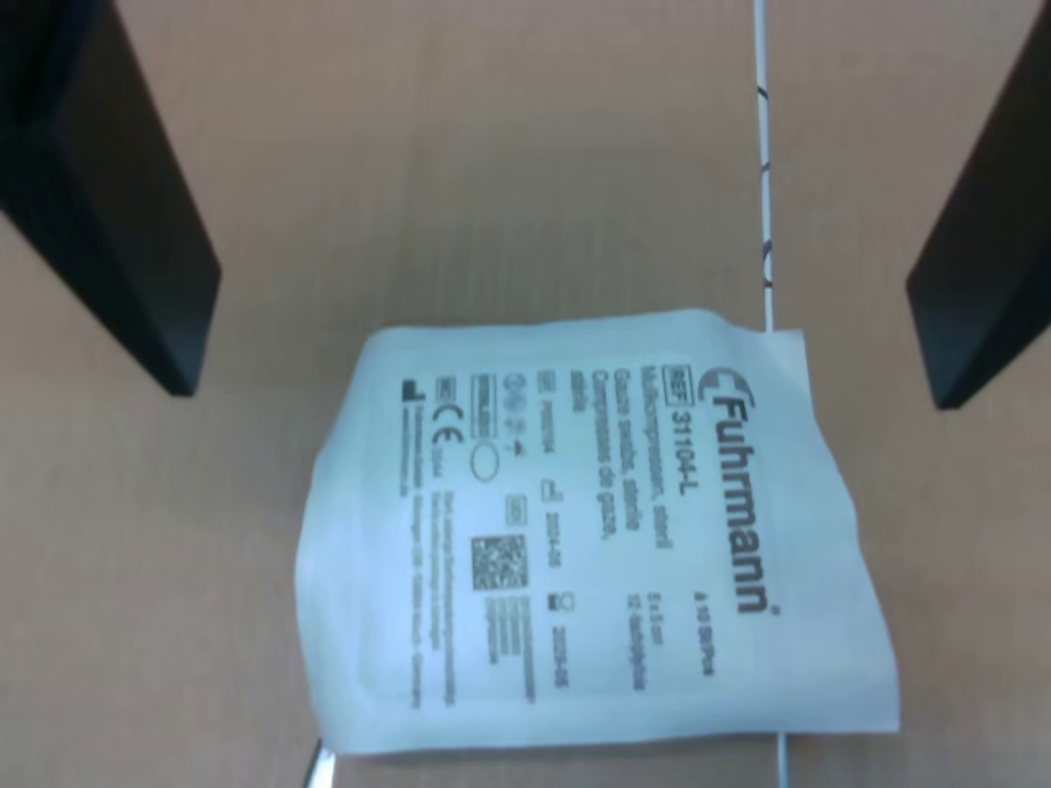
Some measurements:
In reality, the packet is 8.8 centimetres wide.
